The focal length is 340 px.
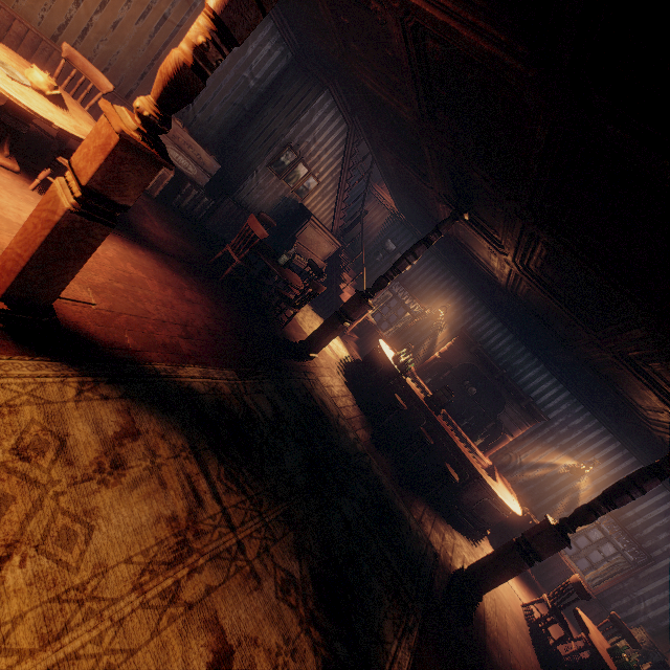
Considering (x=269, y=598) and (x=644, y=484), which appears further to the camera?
(x=644, y=484)

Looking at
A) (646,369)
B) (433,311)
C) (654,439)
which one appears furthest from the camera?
(433,311)

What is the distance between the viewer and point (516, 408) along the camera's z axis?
8930 mm

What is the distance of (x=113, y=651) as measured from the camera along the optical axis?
1628 mm

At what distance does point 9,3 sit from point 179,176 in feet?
9.20

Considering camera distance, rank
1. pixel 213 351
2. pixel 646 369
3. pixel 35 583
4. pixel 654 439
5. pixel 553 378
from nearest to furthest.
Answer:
pixel 35 583 → pixel 213 351 → pixel 646 369 → pixel 654 439 → pixel 553 378

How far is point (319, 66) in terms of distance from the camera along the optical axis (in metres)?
6.59

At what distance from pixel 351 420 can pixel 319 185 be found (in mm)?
5842

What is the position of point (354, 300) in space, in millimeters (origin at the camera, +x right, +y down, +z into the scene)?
(352, -619, 6094)

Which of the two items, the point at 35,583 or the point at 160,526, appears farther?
the point at 160,526

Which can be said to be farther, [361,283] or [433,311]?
[361,283]

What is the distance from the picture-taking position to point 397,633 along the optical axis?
3.21 m

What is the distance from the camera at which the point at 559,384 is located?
8.96m

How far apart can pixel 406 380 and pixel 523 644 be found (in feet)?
15.5

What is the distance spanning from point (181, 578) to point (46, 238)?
2282mm

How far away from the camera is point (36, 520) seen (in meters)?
1.74

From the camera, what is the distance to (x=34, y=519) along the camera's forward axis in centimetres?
174

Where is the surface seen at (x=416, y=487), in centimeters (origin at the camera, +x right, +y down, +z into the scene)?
(155, 290, 639)

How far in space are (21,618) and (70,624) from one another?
206 mm

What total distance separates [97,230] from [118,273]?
1795mm

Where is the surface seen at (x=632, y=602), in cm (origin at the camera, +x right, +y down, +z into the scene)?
(699, 628, 786)

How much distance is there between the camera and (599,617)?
803 centimetres

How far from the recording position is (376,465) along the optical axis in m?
5.56
